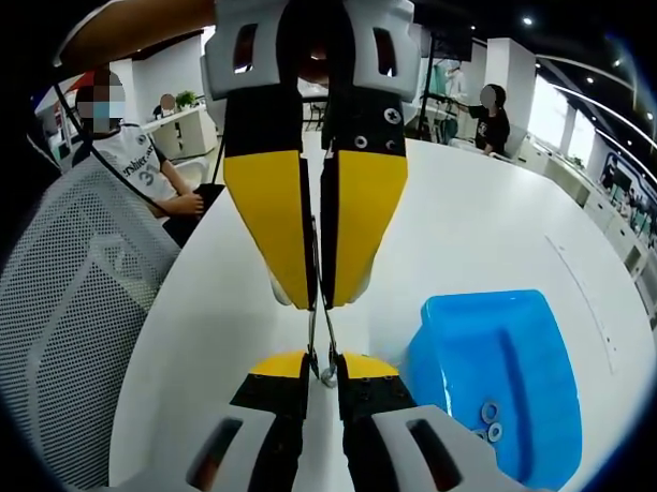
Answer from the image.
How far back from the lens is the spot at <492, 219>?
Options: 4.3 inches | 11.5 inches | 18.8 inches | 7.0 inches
11.5 inches
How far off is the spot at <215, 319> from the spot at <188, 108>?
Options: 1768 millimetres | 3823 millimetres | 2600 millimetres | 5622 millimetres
3823 millimetres
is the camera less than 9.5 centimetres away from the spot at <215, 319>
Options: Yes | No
No
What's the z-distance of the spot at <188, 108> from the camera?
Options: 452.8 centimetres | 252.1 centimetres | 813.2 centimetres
252.1 centimetres
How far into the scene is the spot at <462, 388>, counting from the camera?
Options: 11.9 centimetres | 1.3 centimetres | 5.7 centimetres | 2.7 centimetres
11.9 centimetres
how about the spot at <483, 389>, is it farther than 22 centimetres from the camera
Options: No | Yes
No
